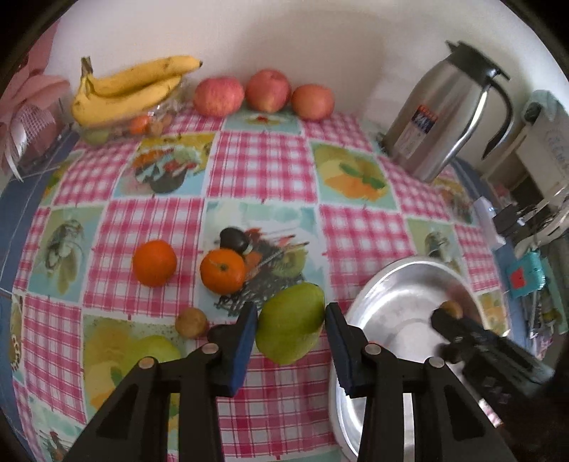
1. Find the distance between the surface at (282, 108) and the camera. Use millimeters. A rough figure will do. Format: JSON
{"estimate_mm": 332}
2. Find the distance between the surface at (373, 385) and the camera. Use millimeters. A rough figure will do. Format: JSON
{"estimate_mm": 61}
3. Find the distance between the surface at (434, 161) and the camera. Use millimeters. A rough figure will do. Format: JSON
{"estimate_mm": 286}
4. Find the distance between the surface at (213, 79) and the camera. Use millimeters. A rough figure will do. Format: JSON
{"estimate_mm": 237}
5. Find the distance between the surface at (156, 108) and the camera. Use millimeters. A rough figure will do. Format: JSON
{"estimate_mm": 202}
6. Find the distance between the surface at (458, 209) and the camera. Use millimeters. A rough figure will do. Format: JSON
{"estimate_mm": 320}
7. The surface at (285, 427) is how far from the camera? Use millimeters. A rough figure will do. Format: JSON
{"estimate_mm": 136}
8. need distance the surface at (282, 108) to the surface at (373, 385)
Use millimeters. A rough figure will do. Format: JSON
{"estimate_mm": 405}
